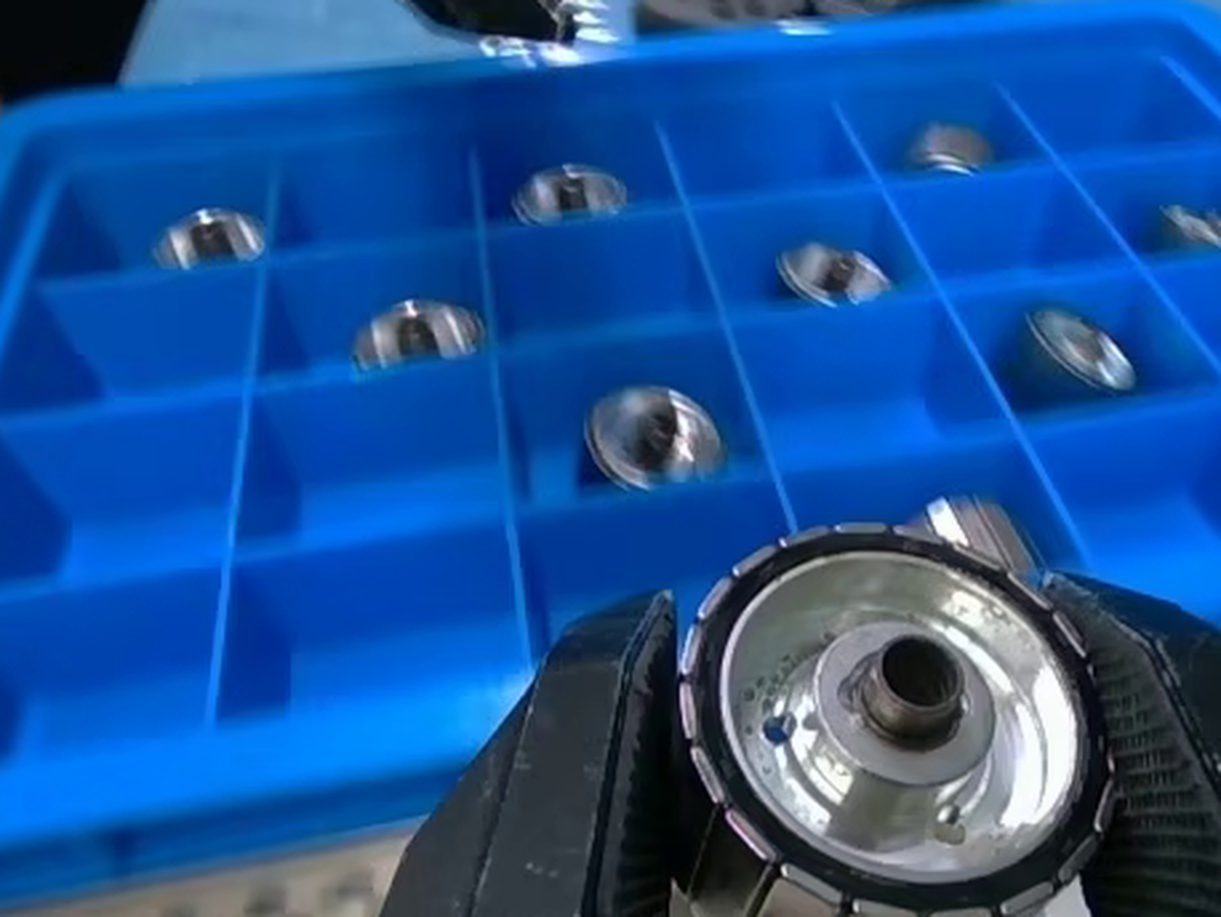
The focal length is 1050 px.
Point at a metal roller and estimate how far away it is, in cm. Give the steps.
Position in the image: (899, 763)
Edges: (682, 761), (1109, 767)
Apparent size = sqrt((1109 - 682)**2 + (767 - 761)**2) = 427 px
True size ~ 3.2 cm
Depth = focal length * true size / apparent size = 1050 * 3.2 / 427 = 7.9 cm
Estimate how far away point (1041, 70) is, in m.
0.31
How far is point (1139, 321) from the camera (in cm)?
26.1
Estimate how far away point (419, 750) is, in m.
0.16
